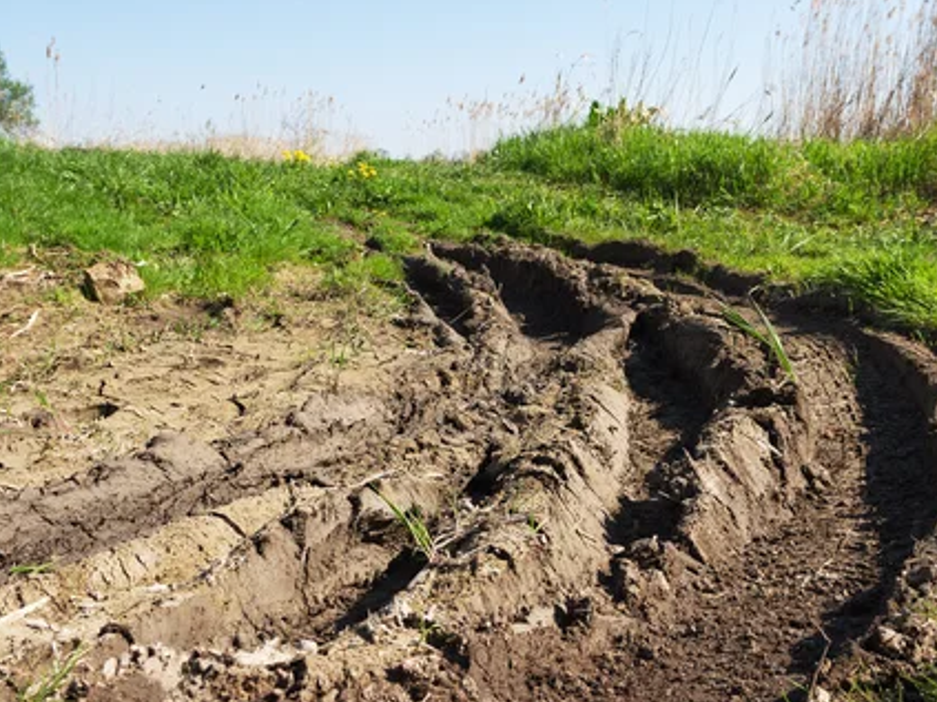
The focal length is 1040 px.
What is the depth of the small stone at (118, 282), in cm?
565.8
